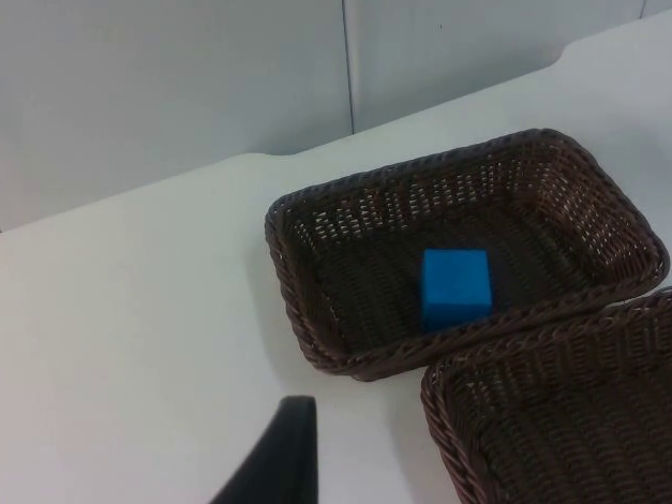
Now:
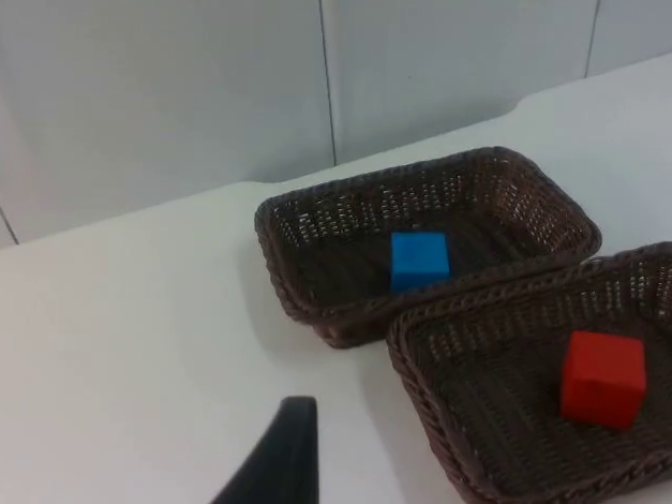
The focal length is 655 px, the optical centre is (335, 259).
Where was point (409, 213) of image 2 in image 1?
[441, 208]
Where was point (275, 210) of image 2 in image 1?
[289, 211]
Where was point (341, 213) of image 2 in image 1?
[363, 211]
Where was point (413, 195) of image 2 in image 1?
[445, 188]
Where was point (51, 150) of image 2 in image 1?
[28, 133]
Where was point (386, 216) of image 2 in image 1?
[414, 211]
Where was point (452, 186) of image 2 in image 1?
[491, 175]
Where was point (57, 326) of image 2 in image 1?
[48, 343]
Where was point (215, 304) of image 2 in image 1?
[223, 317]
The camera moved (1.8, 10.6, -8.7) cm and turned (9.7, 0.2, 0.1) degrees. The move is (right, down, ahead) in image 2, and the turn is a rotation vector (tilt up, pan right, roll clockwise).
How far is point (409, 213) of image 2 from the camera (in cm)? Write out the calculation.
In image 1: (441, 208)
Lens distortion: small
With the camera's turn undone = (441, 208) rotated by (-9.7, -0.2, -0.1) degrees = (439, 319)
Parallax in y = 319 - 213 = 106 px
Pixels from centre = 319 - 259 = 60 px
Depth = (focal length * move down - pixels from centre * move ahead) / parallax = (655 * 10.6 - 60 * (-8.7)) / 106 = (6943 - (-522)) / 106 = 7465 / 106 = 70.4 cm
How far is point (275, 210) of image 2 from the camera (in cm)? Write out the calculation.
In image 1: (289, 211)
Lens distortion: small
With the camera's turn undone = (289, 211) rotated by (-9.7, -0.2, -0.1) degrees = (287, 322)
Parallax in y = 322 - 210 = 112 px
Pixels from centre = 322 - 259 = 63 px
Depth = (focal length * move down - pixels from centre * move ahead) / parallax = (655 * 10.6 - 63 * (-8.7)) / 112 = (6943 - (-548.1)) / 112 = 7491.1 / 112 = 66.9 cm
